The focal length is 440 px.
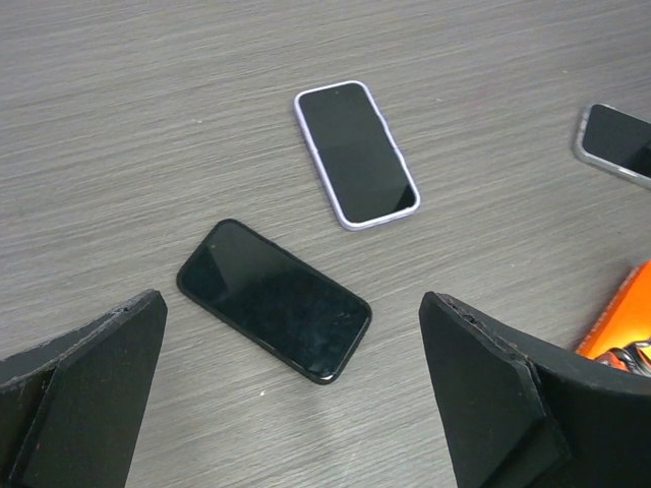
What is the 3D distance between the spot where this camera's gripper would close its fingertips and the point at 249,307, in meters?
0.206

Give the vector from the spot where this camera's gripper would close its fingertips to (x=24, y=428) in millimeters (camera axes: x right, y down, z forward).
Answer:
(-40, 12, -80)

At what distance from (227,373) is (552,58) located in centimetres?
47.8

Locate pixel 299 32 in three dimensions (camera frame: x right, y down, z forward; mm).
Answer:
(-29, -230, 474)

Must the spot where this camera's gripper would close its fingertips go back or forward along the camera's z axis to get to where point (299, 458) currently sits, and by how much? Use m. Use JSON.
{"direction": "forward", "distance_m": 0.168}

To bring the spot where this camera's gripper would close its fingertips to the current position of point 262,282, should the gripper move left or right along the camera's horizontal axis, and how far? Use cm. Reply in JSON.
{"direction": "left", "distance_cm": 4.1}

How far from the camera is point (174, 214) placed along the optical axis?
37.8cm

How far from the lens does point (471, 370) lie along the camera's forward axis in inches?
4.26

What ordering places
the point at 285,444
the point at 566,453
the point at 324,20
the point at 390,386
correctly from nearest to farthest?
1. the point at 566,453
2. the point at 285,444
3. the point at 390,386
4. the point at 324,20

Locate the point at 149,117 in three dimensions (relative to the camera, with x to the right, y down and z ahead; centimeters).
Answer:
(-16.9, -12.1, 41.3)

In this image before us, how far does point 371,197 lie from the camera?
394 millimetres

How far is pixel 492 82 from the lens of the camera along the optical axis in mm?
474

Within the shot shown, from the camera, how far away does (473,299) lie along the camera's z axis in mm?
378

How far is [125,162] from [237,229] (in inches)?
4.97

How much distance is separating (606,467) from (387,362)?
11.48 inches

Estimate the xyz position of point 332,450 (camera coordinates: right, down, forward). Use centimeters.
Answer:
(0.5, 15.2, 32.1)

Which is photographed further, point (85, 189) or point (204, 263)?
point (85, 189)

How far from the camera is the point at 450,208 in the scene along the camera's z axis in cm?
40.9

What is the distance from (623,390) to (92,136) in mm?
441

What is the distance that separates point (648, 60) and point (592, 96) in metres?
0.098

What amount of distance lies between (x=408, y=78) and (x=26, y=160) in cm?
37.8

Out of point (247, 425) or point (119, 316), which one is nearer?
point (119, 316)

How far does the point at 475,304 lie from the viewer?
376 millimetres

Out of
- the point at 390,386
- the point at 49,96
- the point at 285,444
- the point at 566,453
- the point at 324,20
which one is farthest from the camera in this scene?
the point at 324,20

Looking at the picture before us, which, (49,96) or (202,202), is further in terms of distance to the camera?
(49,96)

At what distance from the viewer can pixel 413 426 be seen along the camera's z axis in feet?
1.095

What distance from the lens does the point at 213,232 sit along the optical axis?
365 millimetres
